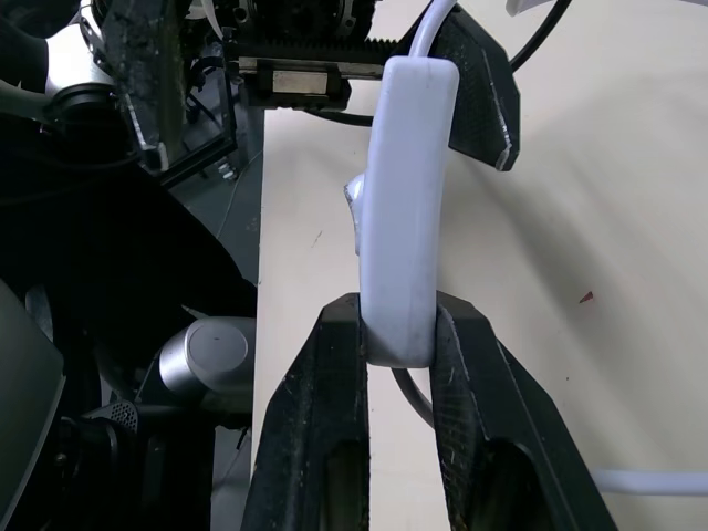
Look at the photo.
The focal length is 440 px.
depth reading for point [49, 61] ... 27.5 cm.
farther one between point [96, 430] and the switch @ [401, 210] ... Point [96, 430].
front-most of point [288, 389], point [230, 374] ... Point [288, 389].
